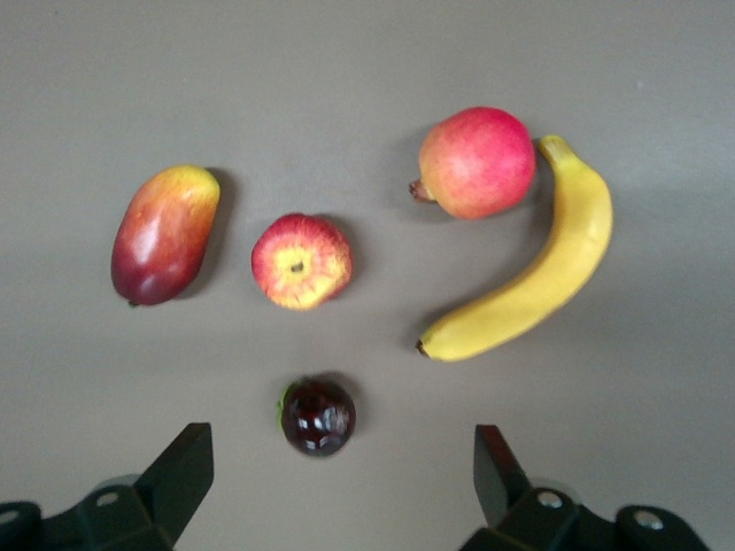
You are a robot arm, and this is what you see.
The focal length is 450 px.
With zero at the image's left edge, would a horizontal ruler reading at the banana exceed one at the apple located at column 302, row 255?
Yes
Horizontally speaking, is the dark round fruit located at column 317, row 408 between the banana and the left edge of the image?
Yes
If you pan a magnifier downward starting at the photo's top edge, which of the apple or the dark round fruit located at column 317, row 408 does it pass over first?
The apple
